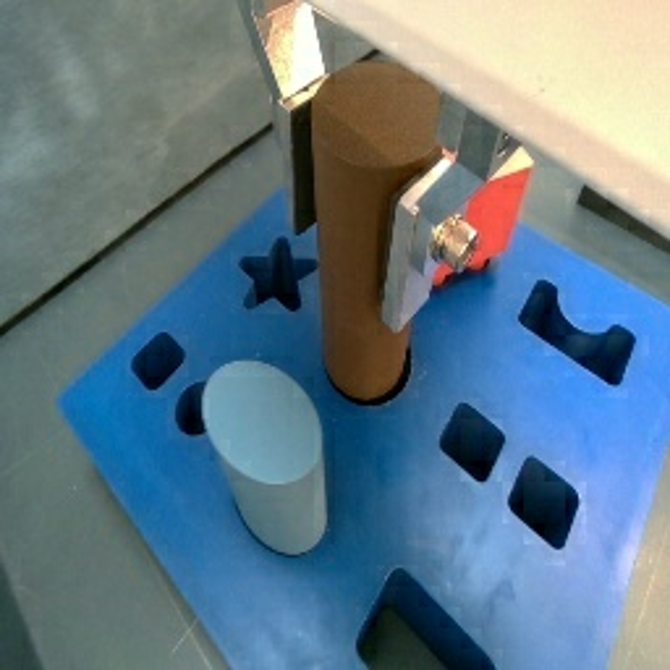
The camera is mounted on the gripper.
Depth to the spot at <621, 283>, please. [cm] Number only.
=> 22.1
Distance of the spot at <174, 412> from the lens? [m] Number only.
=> 0.191
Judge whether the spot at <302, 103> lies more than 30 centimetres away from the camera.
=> Nope
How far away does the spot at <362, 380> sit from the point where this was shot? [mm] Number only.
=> 177
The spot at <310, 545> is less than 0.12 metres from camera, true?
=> Nope
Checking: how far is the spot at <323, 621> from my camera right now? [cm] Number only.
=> 14.8
